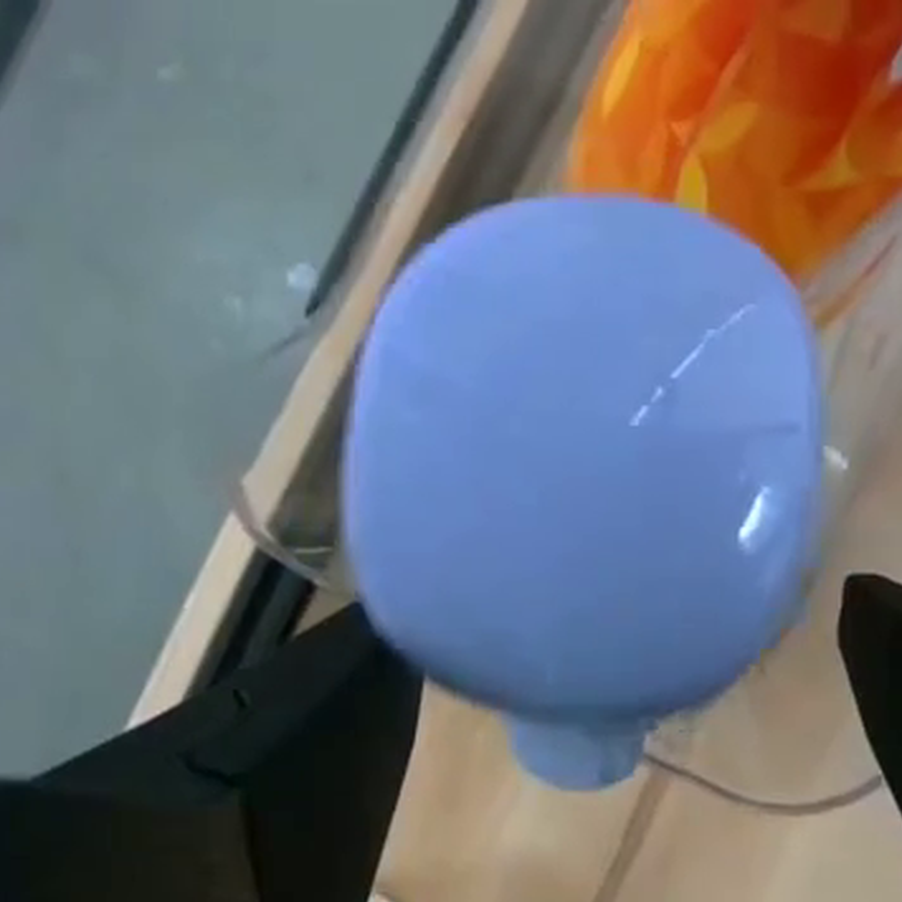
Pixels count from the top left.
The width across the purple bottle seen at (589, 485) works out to 0.05 m.
